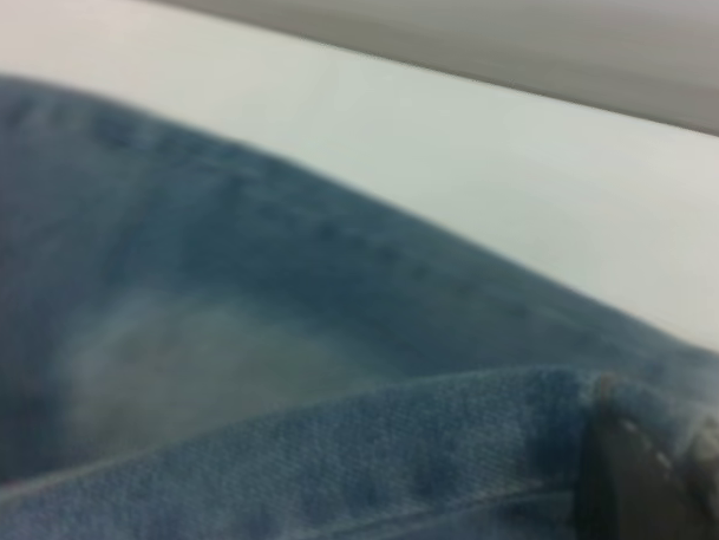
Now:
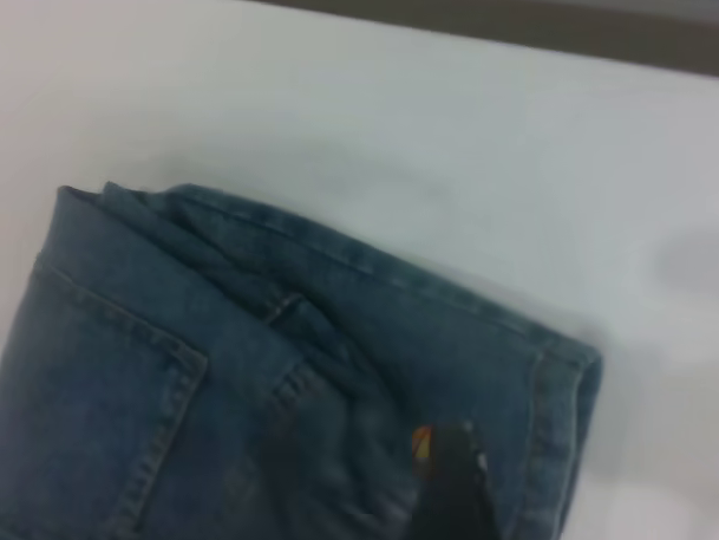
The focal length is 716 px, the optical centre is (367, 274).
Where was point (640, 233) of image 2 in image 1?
[716, 299]
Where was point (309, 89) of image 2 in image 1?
[369, 133]
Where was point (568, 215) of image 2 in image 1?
[640, 276]
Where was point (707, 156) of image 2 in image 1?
out of view
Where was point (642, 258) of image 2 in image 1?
out of view
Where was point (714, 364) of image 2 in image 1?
out of view
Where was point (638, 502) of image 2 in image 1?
out of view
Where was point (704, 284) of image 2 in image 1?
out of view
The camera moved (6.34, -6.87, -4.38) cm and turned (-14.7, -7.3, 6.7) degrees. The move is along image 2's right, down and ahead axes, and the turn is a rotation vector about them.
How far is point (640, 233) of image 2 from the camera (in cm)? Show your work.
In image 1: (716, 299)
Lens distortion: small
Corrected for the turn = (716, 299) rotated by (14.7, 7.3, -6.7) degrees = (841, 55)
Parallax in x = 841 - 640 = 201 px
Pixels from centre = 841 - 367 = 474 px
Depth = (focal length * move right - pixels from centre * move ahead) / parallax = (716 * 6.34 - 474 * (-4.38)) / 201 = (4539.44 - (-2076.12)) / 201 = 6615.56 / 201 = 32.9 cm
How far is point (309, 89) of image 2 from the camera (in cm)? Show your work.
In image 1: (369, 133)
Lens distortion: small
Corrected for the turn = (369, 133) rotated by (14.7, 7.3, -6.7) degrees = (436, -79)
Parallax in y = -79 - 89 = -168 px
Pixels from centre = -79 - 274 = -353 px
Depth = (focal length * move down - pixels from centre * move ahead) / parallax = (716 * (-6.87) - (-353) * (-4.38)) / (-168) = (-4918.92 - 1546.14) / (-168) = -6465.06 / (-168) = 38.5 cm
